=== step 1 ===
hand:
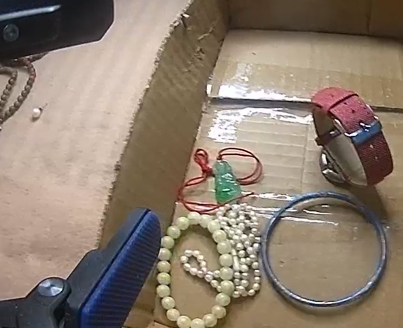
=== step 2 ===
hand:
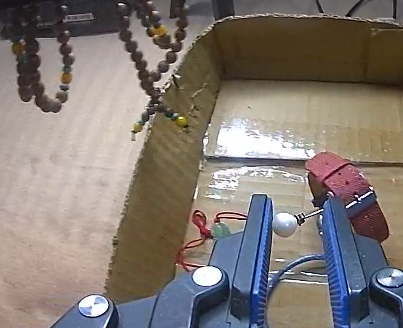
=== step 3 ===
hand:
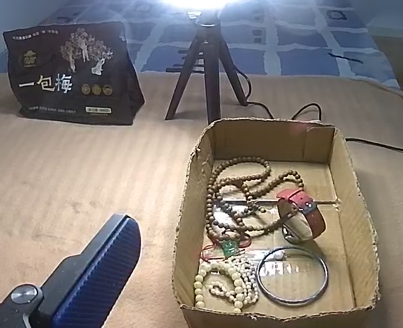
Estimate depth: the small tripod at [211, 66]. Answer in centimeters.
~48.5cm
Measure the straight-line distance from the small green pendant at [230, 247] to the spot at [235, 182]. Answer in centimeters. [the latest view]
~9.3cm
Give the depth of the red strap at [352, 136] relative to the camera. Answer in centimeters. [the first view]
~17.2cm
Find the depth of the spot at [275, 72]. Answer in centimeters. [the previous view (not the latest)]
~28.9cm
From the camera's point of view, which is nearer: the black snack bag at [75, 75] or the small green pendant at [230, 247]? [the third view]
the small green pendant
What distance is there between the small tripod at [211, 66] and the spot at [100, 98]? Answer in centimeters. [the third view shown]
~19.6cm
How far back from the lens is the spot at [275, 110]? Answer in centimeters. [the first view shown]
~25.5cm
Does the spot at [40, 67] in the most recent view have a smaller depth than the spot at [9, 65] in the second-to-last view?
no
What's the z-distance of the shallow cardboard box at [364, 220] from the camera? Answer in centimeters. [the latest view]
~33.5cm
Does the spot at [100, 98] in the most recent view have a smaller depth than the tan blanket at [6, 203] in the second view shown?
no
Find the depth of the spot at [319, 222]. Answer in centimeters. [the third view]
~35.5cm
